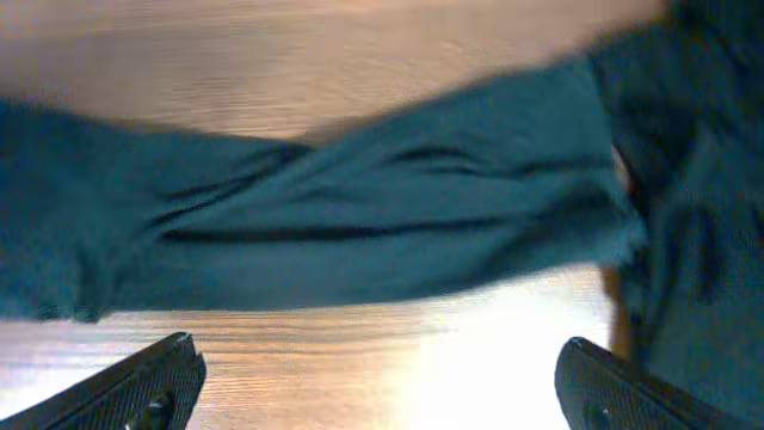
**Question:** I want to touch the dark fabric seen at (x=681, y=72). How should I move, in my own frame, in cm? Format: JSON Count left and up and forward as positive.
**Answer:** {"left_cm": -21.8, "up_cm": 4.9, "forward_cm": 22.6}

